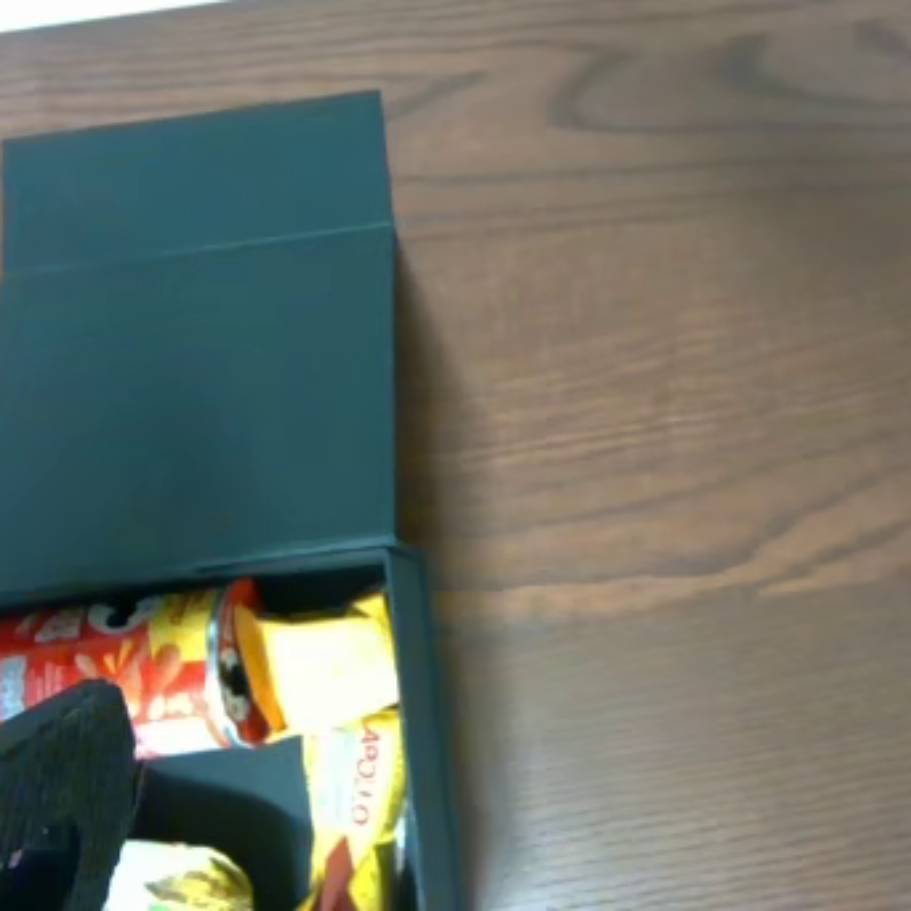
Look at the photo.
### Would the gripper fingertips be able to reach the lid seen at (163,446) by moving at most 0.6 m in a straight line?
yes

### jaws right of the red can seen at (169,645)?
yes

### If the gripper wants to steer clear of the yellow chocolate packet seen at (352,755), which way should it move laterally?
right

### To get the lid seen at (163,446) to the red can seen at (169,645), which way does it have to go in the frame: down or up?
down

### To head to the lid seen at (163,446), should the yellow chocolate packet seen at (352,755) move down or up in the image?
up

